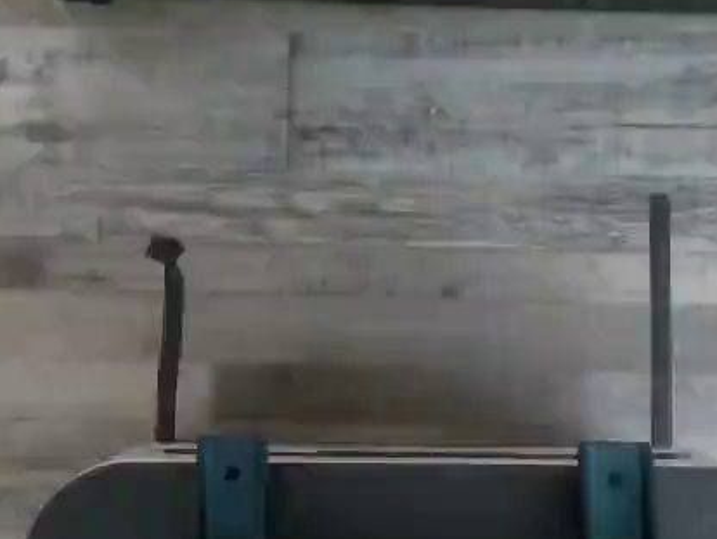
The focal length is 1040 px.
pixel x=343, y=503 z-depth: 65.1 cm.
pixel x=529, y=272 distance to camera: 98.5 cm.
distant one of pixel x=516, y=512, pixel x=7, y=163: Pixel x=7, y=163.
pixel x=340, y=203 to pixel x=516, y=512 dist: 41.7 cm.
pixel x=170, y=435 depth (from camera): 98.4 cm.
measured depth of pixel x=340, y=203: 99.0 cm.
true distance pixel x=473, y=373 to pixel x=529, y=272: 10.8 cm.
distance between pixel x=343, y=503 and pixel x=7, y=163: 53.5 cm.
